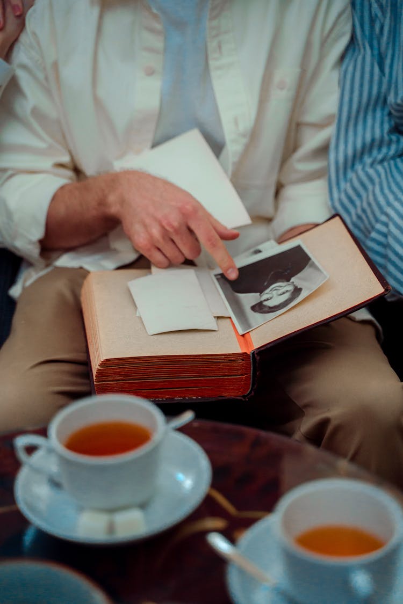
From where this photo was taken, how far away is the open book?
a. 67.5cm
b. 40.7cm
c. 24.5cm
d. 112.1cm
d
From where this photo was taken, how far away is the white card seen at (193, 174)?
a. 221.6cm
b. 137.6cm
b
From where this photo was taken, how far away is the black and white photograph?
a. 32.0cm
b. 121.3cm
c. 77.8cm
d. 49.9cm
b
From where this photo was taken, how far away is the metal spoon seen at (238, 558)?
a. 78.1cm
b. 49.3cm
a
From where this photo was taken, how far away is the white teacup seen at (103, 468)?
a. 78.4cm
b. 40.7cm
a
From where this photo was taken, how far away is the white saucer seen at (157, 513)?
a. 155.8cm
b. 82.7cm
b
